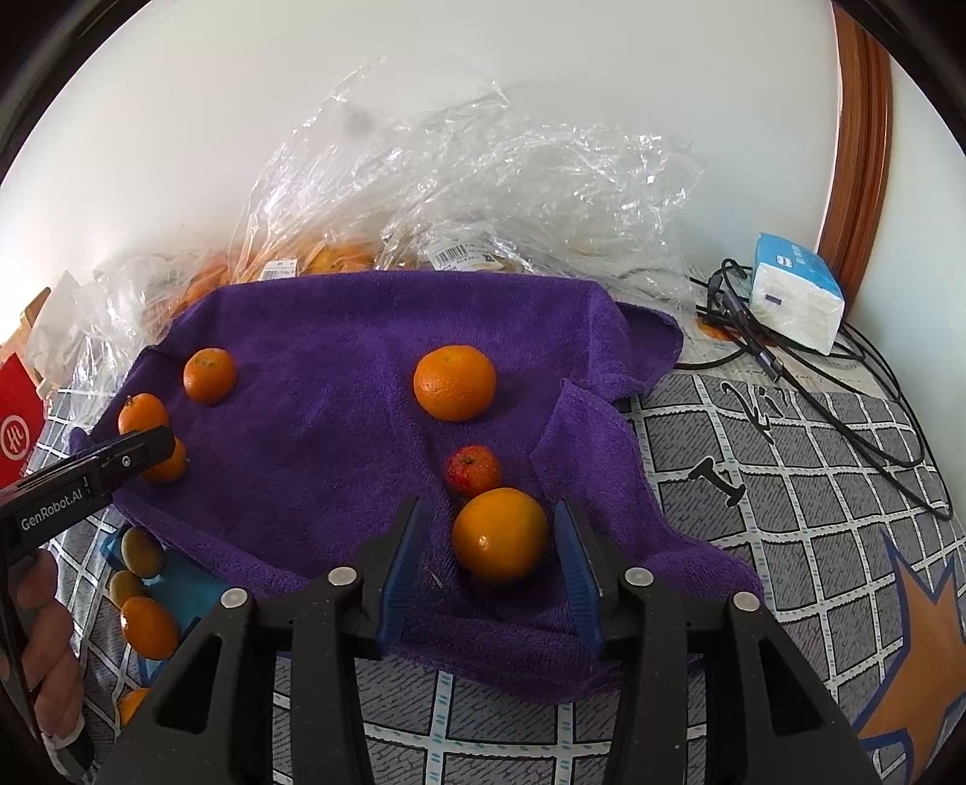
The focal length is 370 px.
### I'm wondering how far the small red fruit at (471, 467) is from the smooth orange fruit at (454, 383).
4.4 cm.

### From where this photo was taken, how far away is the purple towel at (307, 462)?
17.0 cm.

### Let me check the distance from the oval orange fruit at (209, 372) to the purple towel at (307, 462).
10.4 cm.

